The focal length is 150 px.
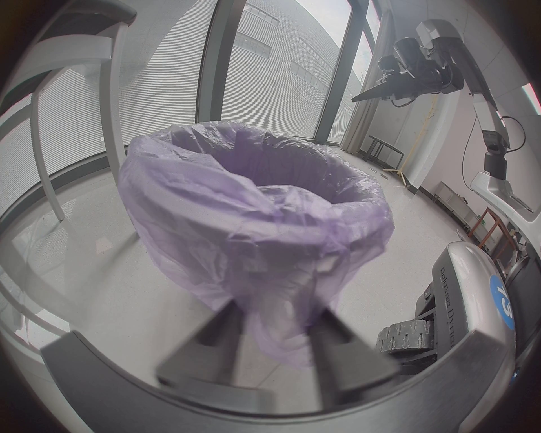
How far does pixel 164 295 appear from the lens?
20.9 cm

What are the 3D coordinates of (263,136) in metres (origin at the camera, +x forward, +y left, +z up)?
(0.209, 0.012, 0.125)

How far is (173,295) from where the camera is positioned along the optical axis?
21.6 centimetres

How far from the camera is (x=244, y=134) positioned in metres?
0.19

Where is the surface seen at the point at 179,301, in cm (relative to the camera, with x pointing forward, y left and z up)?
(21.1, 16.3, -15.1)

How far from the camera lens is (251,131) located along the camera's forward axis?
19.4cm

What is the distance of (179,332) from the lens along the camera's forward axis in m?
0.17

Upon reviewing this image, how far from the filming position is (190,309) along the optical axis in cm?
20.8

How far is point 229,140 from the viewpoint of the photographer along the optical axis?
182 millimetres

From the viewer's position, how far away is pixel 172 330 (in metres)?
0.17

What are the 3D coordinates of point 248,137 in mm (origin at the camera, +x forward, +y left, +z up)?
(192, 33, 113)

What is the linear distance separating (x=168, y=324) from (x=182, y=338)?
3.3cm

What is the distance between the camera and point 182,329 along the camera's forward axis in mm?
178
